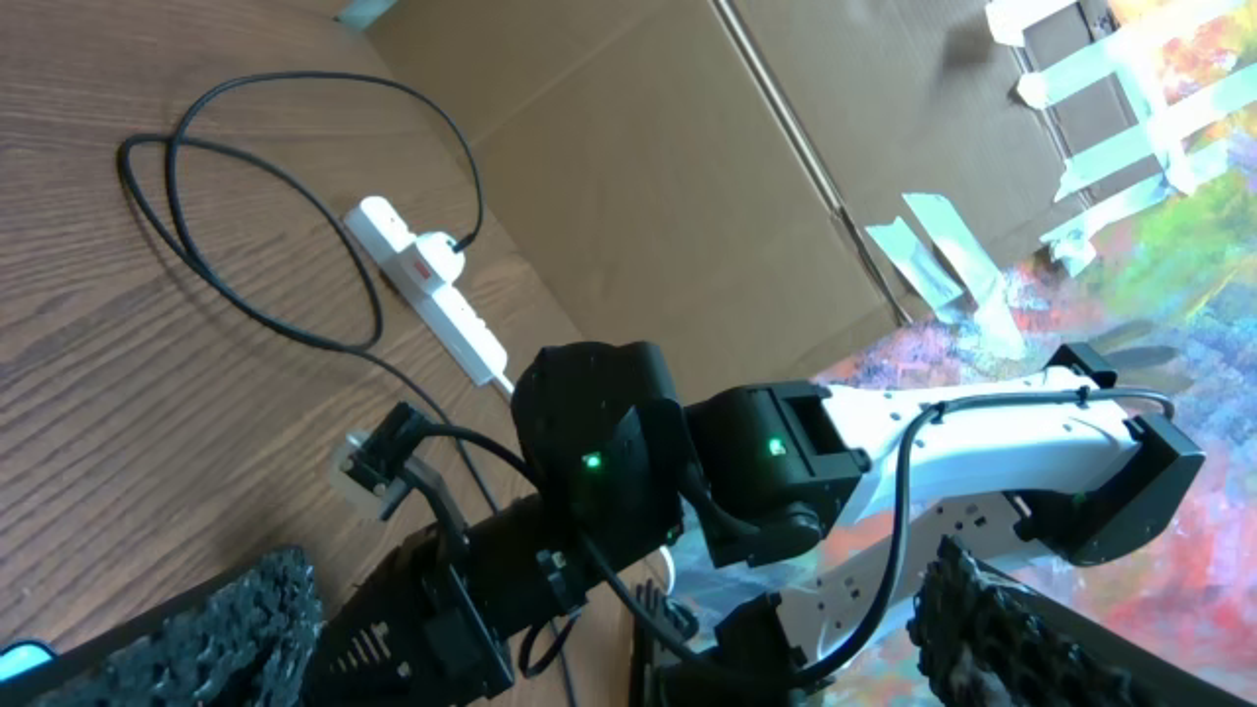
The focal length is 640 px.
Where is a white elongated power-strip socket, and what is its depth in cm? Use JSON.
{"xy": [417, 258], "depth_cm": 57.6}
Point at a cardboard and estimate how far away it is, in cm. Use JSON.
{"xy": [660, 207], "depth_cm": 96.4}
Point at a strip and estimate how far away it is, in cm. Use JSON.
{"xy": [1224, 97], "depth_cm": 86.1}
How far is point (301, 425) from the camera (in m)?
0.405
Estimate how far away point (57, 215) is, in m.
0.334
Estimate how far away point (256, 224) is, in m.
0.472
